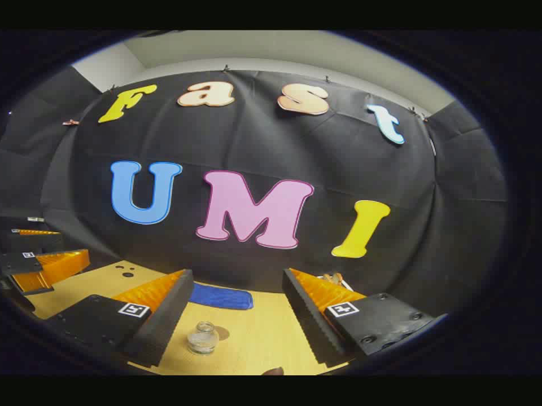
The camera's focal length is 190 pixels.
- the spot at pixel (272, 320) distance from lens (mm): 580
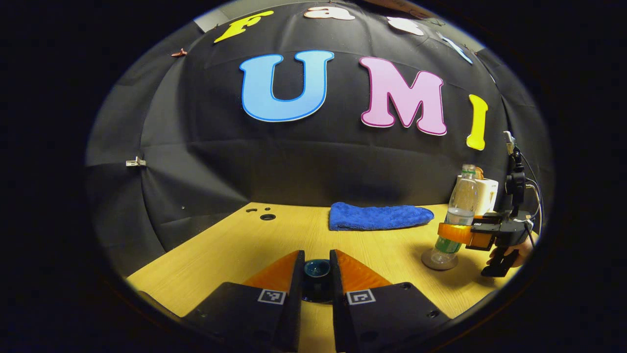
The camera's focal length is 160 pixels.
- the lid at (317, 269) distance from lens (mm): 117
